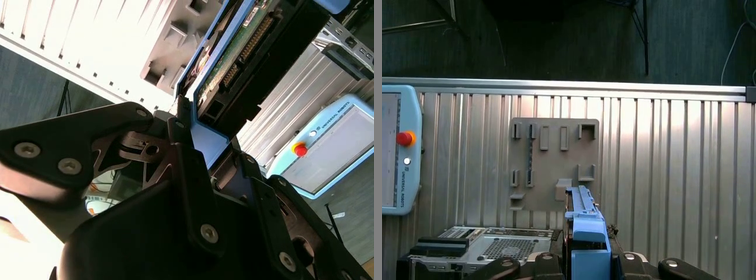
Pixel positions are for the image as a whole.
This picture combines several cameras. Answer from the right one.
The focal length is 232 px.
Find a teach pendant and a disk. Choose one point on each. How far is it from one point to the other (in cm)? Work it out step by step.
Teach pendant: pixel (400, 152), depth ≈ 51.2 cm
Disk: pixel (585, 225), depth ≈ 12.8 cm
Gap in the image plane ≈ 38.7 cm
Depth gap = 51.2 - 12.8 = 38.4 cm
Distance = sqrt(gap in the image plane^2 + depth gap^2) = sqrt(38.7^2 + 38.4^2) = 54.5 cm
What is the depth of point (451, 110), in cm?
55.6
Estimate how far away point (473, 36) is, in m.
1.391
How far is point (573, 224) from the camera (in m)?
0.134
